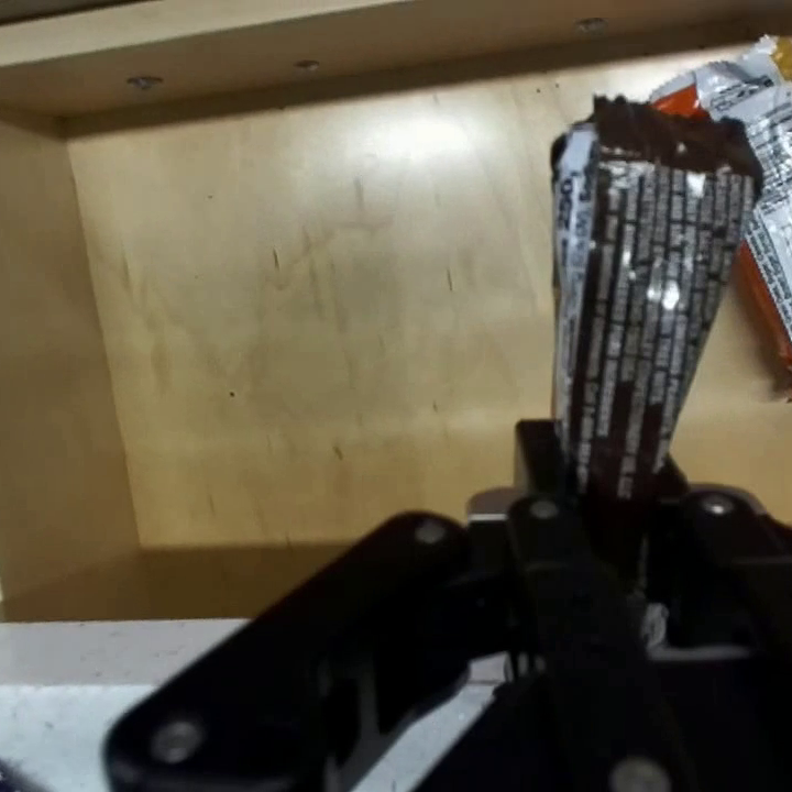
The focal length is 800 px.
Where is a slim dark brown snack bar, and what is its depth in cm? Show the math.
Pixel: (669, 179)
Edge pixels: (592, 494), (683, 118)
Size in the image = sqrt((683 - 592)^2 + (494 - 118)^2) = 387 px
Actual size ≈ 6.5 cm
Distance from the camera = focal length * actual size / size in the image = 800 * 6.5 / 387 = 13.4 cm
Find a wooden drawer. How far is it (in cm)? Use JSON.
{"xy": [224, 251], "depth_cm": 34.3}
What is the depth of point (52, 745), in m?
0.218
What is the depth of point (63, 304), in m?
0.335
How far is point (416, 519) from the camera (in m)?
0.126
